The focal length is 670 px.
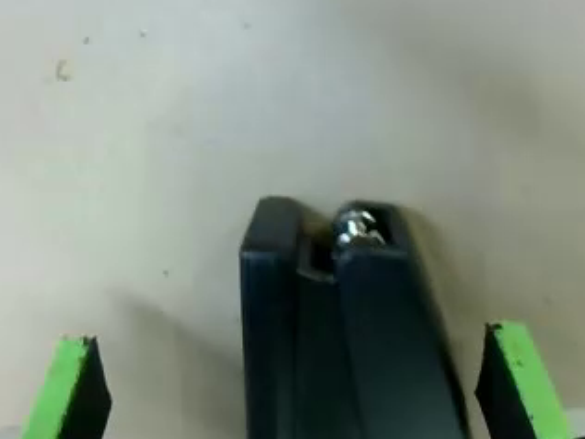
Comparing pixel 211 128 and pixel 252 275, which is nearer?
pixel 252 275

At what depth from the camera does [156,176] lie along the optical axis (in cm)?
15.3

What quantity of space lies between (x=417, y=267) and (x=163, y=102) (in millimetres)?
67

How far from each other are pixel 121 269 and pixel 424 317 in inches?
3.02

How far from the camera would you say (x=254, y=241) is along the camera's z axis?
125 mm

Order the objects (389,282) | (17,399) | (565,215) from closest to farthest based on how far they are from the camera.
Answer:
(389,282) → (565,215) → (17,399)

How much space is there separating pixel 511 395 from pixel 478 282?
3.5 centimetres

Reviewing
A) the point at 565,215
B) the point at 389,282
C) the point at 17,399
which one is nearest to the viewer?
the point at 389,282

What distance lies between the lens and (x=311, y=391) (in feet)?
0.44

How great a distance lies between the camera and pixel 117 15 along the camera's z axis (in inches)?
5.61

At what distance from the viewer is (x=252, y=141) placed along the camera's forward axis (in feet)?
0.49

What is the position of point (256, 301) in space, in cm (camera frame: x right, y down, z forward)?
(-0.7, 1.5, 12.6)

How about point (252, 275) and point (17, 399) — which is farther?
point (17, 399)

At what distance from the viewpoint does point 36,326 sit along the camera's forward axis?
0.17 m

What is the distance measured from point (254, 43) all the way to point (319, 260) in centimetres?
4.9

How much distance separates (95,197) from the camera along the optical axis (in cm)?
15.7

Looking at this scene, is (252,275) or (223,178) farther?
(223,178)

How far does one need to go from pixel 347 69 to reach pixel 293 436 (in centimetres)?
7.8

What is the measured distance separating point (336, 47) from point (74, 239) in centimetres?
7.9

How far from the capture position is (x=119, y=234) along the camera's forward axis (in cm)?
15.9

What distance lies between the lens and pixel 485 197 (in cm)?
14.6

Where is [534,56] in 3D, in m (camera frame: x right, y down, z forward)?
(0.052, -0.034, 0.136)

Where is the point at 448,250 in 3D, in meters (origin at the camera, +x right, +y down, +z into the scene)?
(0.036, 0.007, 0.151)
